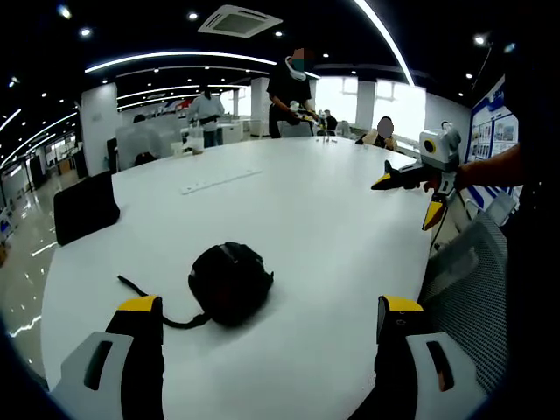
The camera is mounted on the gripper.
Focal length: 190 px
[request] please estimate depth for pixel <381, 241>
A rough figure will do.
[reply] 342 mm
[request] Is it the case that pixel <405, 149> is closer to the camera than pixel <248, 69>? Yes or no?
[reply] yes
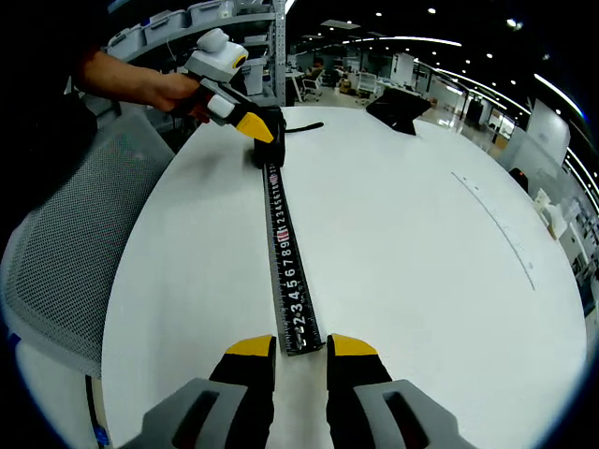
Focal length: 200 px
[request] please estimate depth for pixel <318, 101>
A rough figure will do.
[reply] 3222 mm
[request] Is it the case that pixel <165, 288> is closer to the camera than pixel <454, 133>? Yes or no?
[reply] yes
